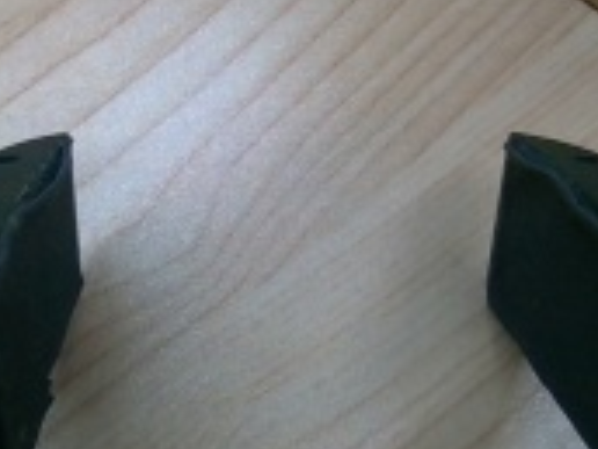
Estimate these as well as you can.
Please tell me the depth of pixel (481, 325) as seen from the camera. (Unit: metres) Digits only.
0.105
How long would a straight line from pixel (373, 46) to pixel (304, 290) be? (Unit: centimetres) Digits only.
4.4
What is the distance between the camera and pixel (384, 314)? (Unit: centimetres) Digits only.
10.5
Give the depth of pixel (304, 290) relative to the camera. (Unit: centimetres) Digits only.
10.5
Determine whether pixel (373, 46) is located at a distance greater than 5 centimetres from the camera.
Yes
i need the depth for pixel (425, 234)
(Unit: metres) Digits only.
0.110
